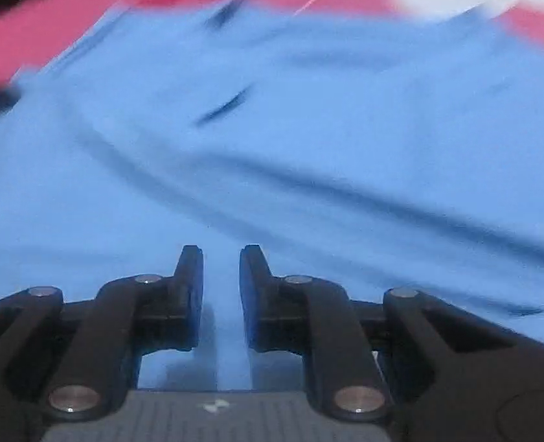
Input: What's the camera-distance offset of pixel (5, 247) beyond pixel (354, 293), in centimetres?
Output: Depth difference is 4.4 cm.
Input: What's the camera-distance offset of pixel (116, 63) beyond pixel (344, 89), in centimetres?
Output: Depth difference is 6.3 cm.
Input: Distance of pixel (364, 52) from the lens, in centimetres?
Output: Looks like 29.7 cm.
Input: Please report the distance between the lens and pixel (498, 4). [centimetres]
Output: Estimated at 32.6 cm.
